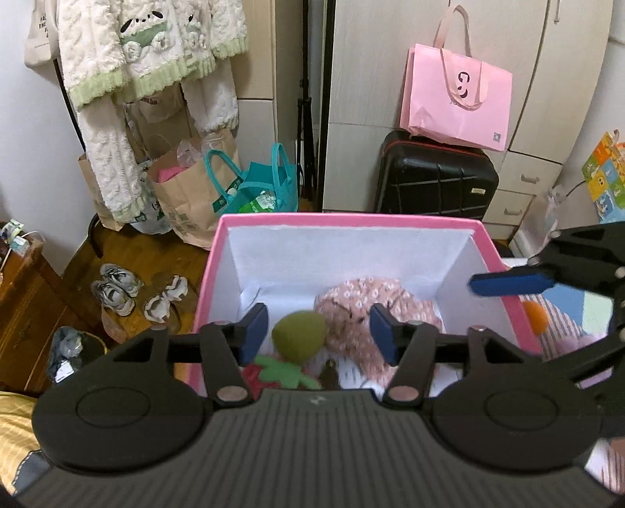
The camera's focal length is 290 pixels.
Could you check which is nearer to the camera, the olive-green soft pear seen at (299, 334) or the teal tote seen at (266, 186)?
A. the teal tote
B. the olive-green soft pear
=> B
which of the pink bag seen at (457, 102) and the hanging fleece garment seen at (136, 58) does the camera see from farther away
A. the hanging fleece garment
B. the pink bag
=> B
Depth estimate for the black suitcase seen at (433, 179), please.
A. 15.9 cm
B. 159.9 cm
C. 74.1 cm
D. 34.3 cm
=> C
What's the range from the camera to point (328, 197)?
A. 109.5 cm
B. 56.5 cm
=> A
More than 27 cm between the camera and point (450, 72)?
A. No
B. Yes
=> B
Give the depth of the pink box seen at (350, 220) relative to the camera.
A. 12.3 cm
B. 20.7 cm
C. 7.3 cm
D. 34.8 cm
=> B
